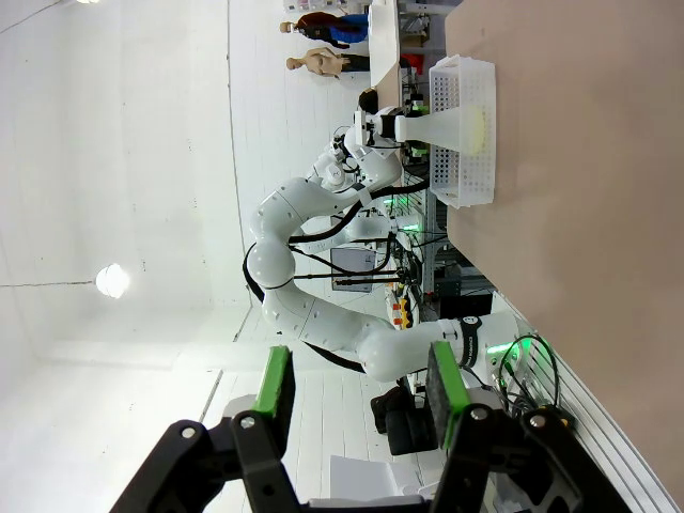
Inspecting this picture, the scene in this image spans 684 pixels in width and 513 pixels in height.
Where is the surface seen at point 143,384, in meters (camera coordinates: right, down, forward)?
(-1.985, 1.203, 3.322)

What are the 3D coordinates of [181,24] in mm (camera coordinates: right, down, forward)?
(-1827, -2645, 3458)

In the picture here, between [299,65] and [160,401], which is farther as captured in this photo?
[299,65]

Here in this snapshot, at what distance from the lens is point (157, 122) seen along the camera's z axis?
3.856 m

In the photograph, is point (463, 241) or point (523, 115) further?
point (463, 241)

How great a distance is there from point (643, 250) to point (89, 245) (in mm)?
5388

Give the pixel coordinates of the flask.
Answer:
[450, 127]

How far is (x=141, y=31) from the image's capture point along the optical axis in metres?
3.434

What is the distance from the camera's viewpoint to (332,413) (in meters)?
3.172

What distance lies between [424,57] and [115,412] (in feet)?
14.569

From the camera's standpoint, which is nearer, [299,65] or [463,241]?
[463,241]

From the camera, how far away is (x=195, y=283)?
4541 mm

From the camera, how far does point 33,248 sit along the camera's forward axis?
11.883ft

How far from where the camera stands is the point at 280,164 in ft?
13.490

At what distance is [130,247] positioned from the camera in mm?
4361

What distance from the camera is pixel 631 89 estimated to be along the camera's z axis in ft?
0.955

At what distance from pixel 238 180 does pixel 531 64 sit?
4.001 m

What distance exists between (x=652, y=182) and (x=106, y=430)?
3.745 meters
